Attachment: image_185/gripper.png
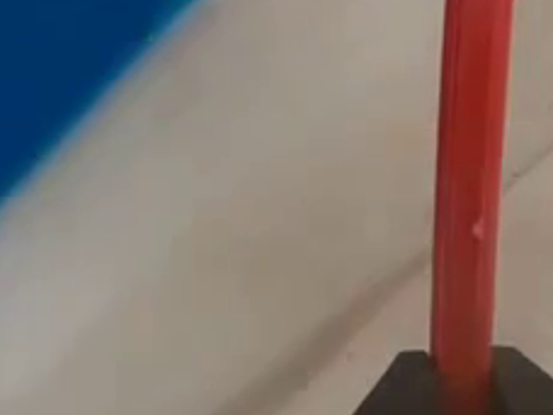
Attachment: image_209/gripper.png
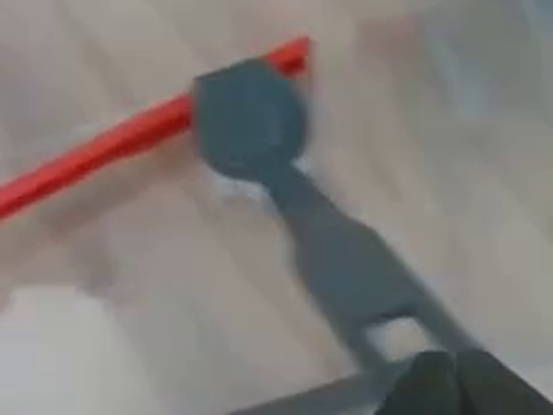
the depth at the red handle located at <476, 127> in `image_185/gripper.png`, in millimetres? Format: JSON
{"estimate_mm": 95}

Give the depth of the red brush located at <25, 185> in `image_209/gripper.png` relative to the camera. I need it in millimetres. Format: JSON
{"estimate_mm": 290}

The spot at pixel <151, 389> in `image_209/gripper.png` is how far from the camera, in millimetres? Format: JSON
{"estimate_mm": 273}

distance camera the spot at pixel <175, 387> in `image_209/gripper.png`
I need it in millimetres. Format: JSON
{"estimate_mm": 273}

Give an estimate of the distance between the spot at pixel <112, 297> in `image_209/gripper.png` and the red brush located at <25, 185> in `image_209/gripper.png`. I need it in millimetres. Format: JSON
{"estimate_mm": 50}

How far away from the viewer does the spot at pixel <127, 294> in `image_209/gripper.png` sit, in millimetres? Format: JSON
{"estimate_mm": 286}

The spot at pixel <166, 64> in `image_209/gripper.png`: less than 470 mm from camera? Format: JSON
{"estimate": true}

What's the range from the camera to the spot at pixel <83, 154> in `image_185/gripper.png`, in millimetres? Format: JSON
{"estimate_mm": 183}

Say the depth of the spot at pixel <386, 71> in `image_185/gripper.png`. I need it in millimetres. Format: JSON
{"estimate_mm": 185}

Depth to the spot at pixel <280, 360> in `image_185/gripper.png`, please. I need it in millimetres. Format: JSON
{"estimate_mm": 194}

